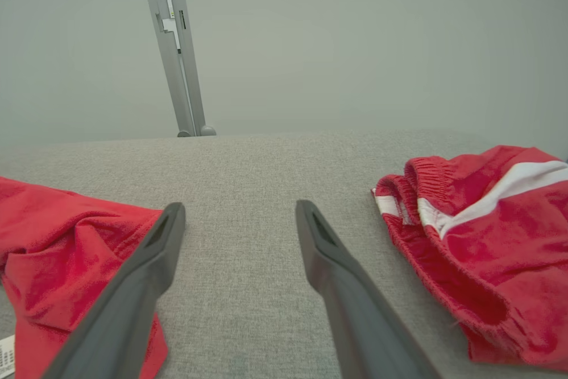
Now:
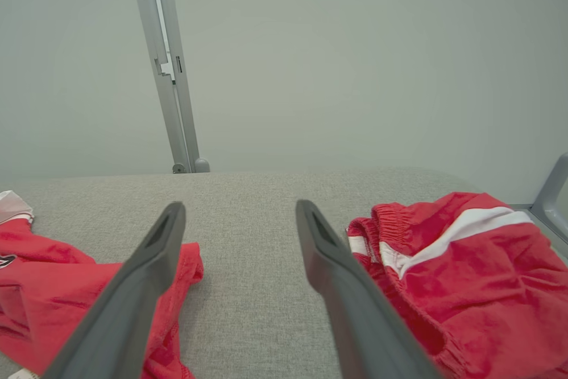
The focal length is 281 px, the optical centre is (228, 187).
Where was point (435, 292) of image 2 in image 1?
[480, 256]
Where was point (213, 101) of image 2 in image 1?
[220, 61]
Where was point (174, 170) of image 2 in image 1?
[179, 136]
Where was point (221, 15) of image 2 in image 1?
out of view
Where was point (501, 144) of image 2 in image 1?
[529, 109]
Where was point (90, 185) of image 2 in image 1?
[89, 148]
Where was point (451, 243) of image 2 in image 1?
[499, 200]
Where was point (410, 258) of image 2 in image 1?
[452, 218]
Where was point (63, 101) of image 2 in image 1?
[61, 64]
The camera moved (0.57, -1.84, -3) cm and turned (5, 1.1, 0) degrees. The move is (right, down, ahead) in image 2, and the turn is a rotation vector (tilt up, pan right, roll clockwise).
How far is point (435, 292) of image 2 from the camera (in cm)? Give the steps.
In image 1: (480, 256)
Lens distortion: too large to triangulate
Depth by eye ~ 20.4 cm
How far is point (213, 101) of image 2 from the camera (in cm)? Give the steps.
In image 1: (220, 61)
Lens distortion: small
Corrected for the turn = (220, 61) rotated by (-5, -1.1, 0) degrees = (215, 89)
Shift in y = 89 - 101 = -12 px
Pixels from centre = 89 - 187 = -98 px
Depth = (focal length * move down - pixels from centre * move ahead) / shift = (281 * (-1.84) - (-98) * (-3)) / (-12) = (-517.04 - 294) / (-12) = -811.04 / (-12) = 67.6 cm
